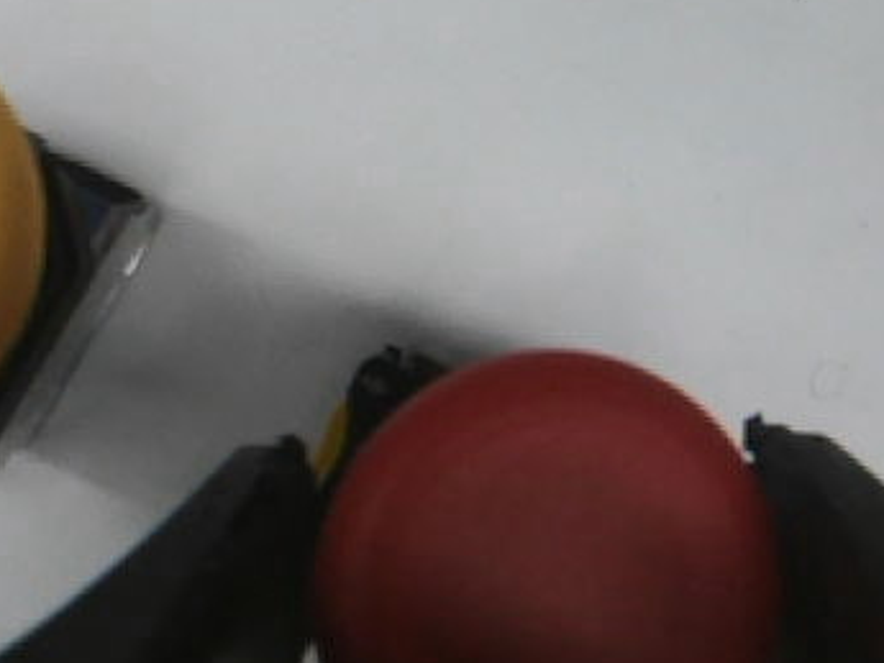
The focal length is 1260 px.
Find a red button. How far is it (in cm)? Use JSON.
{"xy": [547, 564], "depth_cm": 10.1}
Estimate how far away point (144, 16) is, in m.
0.176
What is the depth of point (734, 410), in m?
0.186
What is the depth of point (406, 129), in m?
0.181
